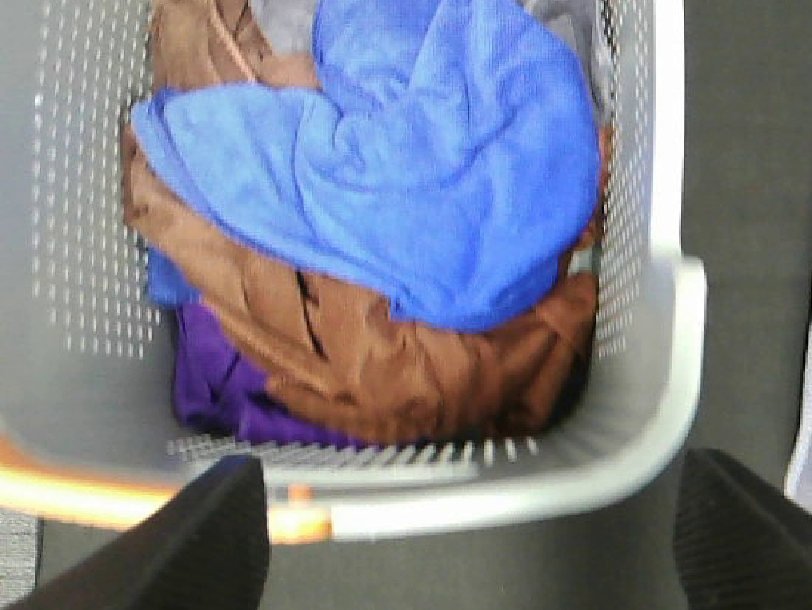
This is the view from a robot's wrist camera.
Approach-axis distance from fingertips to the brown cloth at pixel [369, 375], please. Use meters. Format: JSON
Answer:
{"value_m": 0.221}
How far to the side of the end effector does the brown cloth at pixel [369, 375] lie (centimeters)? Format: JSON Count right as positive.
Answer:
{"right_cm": -4.5}
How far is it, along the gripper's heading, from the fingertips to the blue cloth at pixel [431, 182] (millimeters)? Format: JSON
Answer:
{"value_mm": 273}
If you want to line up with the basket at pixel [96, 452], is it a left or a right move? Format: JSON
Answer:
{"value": "left"}
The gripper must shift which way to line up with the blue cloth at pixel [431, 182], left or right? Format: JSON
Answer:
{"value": "left"}
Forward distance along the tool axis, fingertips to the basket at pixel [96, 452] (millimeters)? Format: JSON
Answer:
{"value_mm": 149}
